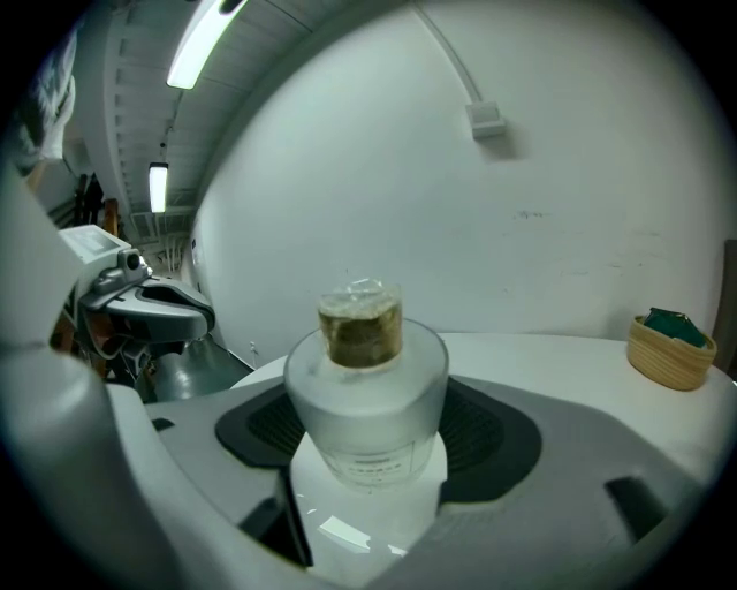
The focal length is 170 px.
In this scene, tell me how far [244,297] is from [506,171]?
1697 mm

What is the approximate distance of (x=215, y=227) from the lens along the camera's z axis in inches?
56.10

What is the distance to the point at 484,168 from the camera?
34.7cm

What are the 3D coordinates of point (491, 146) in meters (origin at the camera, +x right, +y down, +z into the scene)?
(0.315, -0.377, 0.319)

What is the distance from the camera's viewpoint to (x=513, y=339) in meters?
0.381

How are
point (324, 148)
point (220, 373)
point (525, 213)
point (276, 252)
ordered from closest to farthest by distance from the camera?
point (525, 213), point (324, 148), point (276, 252), point (220, 373)

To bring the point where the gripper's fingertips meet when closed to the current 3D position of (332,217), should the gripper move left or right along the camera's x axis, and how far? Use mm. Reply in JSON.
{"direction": "left", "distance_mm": 138}

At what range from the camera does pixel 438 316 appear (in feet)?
1.667

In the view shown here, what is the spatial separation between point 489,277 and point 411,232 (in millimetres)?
254

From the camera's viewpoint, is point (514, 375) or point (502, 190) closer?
point (514, 375)

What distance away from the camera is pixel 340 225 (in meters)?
0.615

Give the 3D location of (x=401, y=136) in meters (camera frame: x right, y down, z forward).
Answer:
(0.095, -0.475, 0.424)

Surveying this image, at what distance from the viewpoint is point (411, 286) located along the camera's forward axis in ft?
1.746

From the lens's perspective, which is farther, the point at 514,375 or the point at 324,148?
the point at 324,148

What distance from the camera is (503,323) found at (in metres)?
0.413

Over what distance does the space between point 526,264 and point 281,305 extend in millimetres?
1107

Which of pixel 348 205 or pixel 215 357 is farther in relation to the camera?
pixel 215 357

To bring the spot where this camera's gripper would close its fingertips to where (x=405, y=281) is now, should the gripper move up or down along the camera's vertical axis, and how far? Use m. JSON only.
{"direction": "up", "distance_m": 0.083}

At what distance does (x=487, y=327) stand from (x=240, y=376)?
2371 millimetres

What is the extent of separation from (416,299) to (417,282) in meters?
0.052

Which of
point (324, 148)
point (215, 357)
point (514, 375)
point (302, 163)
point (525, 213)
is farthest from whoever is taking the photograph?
point (215, 357)

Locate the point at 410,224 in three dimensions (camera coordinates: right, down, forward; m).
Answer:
(0.119, -0.199, 0.487)

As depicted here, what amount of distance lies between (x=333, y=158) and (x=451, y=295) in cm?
64.8

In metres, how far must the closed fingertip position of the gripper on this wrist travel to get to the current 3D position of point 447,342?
0.413

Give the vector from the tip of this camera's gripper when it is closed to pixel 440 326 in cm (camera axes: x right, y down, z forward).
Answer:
(22.4, 5.7, 40.4)

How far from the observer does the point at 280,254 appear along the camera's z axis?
33.30 inches

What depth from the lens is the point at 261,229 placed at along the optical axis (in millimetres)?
905
